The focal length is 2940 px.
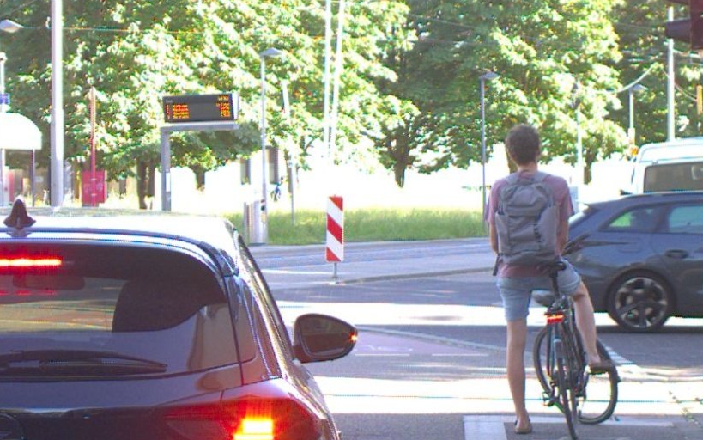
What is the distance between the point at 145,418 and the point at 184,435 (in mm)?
113

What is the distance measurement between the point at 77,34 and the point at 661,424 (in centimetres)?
5982

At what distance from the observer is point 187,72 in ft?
255

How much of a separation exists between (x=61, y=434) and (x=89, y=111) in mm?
59449

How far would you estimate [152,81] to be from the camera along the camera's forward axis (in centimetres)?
7658

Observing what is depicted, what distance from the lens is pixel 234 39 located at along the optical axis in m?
77.5

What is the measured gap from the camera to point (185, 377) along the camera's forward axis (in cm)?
710

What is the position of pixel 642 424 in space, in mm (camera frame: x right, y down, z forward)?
(1808, 1264, 18412)

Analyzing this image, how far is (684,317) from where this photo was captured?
1181 inches

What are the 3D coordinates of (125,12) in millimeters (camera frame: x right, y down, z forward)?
(-5900, -5390, 76691)

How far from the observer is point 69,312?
722 centimetres

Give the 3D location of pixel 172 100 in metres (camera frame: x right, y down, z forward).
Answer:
(-4.66, -3.10, 76.28)

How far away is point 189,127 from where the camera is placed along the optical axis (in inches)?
3014

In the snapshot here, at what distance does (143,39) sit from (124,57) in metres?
0.98

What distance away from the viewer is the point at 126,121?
7540 centimetres

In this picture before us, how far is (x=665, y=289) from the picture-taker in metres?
29.7
